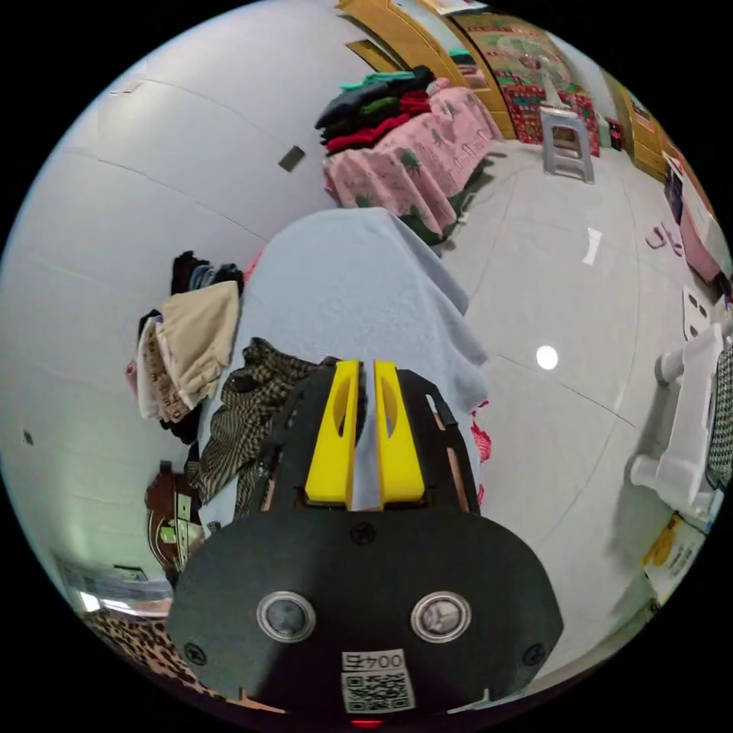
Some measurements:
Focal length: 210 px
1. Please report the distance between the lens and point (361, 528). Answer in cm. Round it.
About 5 centimetres.
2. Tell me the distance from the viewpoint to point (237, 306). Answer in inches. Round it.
32 inches.
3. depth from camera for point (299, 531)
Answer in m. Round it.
I'd say 0.05 metres.
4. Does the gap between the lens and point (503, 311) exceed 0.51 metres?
Yep.
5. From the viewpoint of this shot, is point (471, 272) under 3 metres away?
Yep.
